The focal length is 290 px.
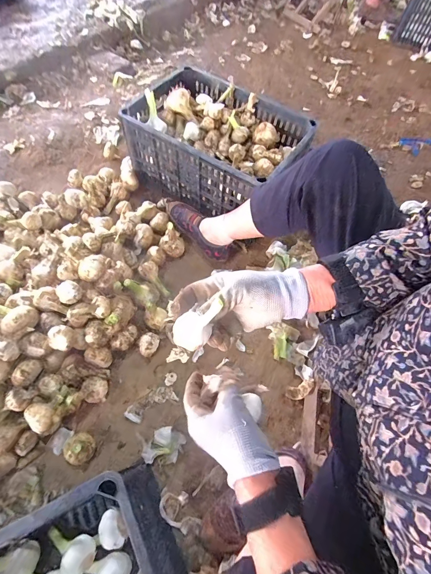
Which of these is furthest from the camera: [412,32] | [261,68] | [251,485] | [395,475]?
[412,32]

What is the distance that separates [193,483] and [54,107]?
127.5 centimetres

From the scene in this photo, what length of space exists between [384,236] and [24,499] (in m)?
0.745

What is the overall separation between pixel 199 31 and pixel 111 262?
1.387 meters

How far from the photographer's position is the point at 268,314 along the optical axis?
13.63 inches

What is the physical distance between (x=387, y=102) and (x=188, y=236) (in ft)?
3.502

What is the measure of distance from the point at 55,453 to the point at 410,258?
0.695m

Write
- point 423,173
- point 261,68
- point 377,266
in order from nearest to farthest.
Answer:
point 377,266
point 423,173
point 261,68

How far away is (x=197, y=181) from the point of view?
0.772m

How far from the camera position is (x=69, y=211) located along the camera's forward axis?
0.828 m

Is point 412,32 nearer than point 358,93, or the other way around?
point 358,93

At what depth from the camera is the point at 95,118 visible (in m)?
1.032

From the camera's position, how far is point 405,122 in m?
1.167

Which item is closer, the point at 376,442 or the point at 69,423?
the point at 376,442

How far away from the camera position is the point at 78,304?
0.609 m

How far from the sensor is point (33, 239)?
75.4cm

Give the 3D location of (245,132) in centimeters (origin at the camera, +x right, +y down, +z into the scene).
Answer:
(8.2, -42.1, 79.6)

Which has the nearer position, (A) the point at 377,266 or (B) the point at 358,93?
(A) the point at 377,266

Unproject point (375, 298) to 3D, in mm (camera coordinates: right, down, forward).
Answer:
(185, 14, 339)

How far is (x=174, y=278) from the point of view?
0.768m

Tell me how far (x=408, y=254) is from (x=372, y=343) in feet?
0.346

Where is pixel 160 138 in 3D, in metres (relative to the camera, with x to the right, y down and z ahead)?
(-0.134, -0.362, 0.713)

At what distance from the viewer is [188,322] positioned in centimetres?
32.4
